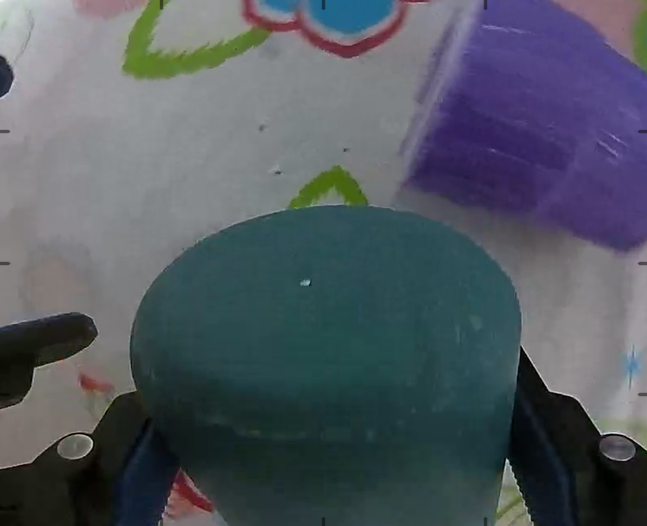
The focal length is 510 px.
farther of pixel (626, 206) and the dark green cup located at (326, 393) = pixel (626, 206)
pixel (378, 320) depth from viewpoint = 6.5 cm
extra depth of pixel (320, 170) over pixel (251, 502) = 9.6 cm
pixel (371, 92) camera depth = 16.8 cm
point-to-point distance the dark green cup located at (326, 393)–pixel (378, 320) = 1.2 cm
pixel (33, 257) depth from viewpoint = 18.8 cm
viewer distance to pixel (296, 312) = 7.0 cm
